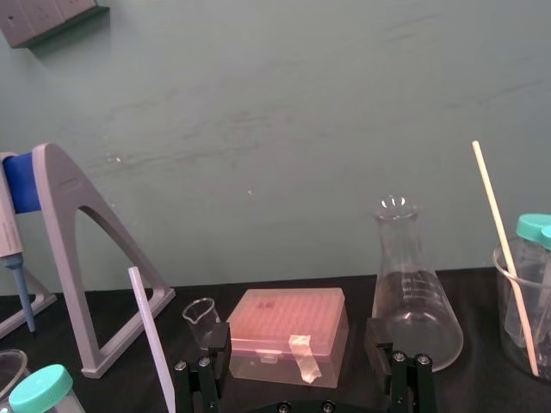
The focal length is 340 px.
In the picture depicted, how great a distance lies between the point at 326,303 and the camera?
0.344m

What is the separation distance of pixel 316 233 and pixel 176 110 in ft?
1.332

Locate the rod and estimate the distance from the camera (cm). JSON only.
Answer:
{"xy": [151, 340], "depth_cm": 26.3}

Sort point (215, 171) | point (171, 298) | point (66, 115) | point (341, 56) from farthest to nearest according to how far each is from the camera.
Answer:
1. point (66, 115)
2. point (215, 171)
3. point (341, 56)
4. point (171, 298)

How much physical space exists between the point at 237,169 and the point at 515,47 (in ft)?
1.750

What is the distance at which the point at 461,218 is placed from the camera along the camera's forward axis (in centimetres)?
64.7

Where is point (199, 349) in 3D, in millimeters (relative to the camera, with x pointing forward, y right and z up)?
(410, -97, -168)

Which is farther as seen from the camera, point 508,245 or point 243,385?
point 243,385

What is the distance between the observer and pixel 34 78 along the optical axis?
80.2cm

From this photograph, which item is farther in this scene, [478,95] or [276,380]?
[478,95]

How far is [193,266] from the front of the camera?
91.2cm

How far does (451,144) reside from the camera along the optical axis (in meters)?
0.598

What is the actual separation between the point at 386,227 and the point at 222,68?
524 mm

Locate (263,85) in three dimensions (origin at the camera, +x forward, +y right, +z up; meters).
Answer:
(0.652, -0.030, 0.244)

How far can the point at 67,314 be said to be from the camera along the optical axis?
57.6cm

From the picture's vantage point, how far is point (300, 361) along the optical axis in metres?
0.305

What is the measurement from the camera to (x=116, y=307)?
1.822 feet

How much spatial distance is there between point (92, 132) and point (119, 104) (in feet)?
0.384
